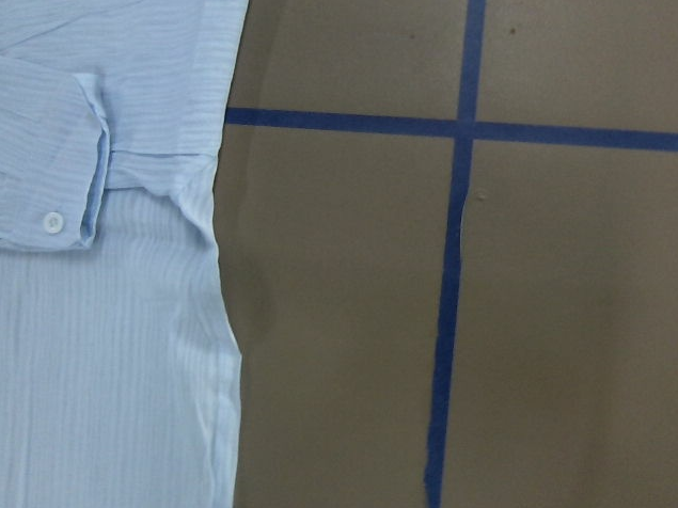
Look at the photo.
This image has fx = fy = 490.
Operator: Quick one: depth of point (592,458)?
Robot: 0.25 meters
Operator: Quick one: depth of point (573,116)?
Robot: 0.26 meters
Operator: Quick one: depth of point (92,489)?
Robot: 0.28 meters
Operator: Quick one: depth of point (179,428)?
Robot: 0.27 meters
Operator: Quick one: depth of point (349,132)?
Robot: 0.28 meters
